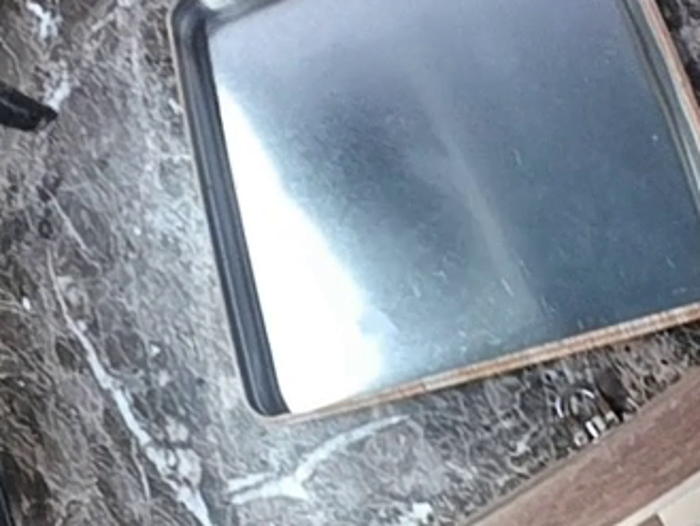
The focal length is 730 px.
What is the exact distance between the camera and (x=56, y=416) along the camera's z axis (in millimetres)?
279

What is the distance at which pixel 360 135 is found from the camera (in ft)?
0.832

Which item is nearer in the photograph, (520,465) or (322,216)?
(520,465)

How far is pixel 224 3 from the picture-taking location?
11.06 inches

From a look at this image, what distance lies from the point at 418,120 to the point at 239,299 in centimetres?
8.9

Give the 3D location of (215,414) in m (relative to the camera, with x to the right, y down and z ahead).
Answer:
(-0.049, 0.054, 0.256)

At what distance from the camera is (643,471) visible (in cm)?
18.6

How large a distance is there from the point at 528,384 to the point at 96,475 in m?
0.170

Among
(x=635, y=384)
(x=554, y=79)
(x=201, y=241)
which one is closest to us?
(x=635, y=384)

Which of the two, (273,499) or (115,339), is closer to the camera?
(273,499)

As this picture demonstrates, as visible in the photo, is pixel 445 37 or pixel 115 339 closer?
pixel 445 37

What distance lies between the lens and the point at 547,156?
0.232 m

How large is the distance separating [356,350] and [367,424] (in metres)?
0.025

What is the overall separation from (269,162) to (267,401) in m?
0.085

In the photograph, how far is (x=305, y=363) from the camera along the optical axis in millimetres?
248

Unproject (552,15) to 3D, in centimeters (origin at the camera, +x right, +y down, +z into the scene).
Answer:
(6.9, -8.7, 23.8)

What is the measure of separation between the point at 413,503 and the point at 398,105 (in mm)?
135

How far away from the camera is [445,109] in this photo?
0.805ft

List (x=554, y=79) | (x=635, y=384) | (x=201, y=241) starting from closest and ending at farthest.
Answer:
(x=635, y=384) → (x=554, y=79) → (x=201, y=241)

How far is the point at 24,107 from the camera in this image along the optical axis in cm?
13.8

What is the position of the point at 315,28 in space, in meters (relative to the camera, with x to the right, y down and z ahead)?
(-0.013, -0.088, 0.265)

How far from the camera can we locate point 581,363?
221 millimetres
